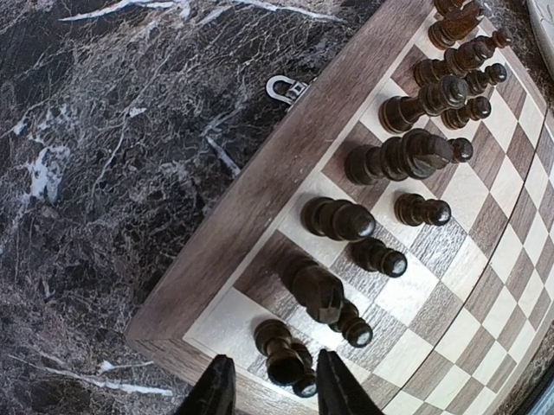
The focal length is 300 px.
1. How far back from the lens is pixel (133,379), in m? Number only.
0.141
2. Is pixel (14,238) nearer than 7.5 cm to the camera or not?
no
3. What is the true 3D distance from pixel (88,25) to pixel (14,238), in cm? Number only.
12.8
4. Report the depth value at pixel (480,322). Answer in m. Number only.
0.147
